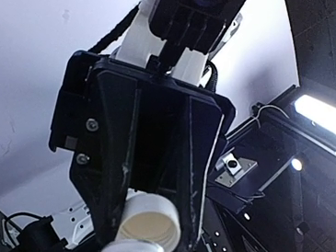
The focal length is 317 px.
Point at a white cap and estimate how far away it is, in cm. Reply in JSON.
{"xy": [150, 220], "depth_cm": 11.2}
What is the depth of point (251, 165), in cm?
86.7
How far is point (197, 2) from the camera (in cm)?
12.2
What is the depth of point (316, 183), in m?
3.551
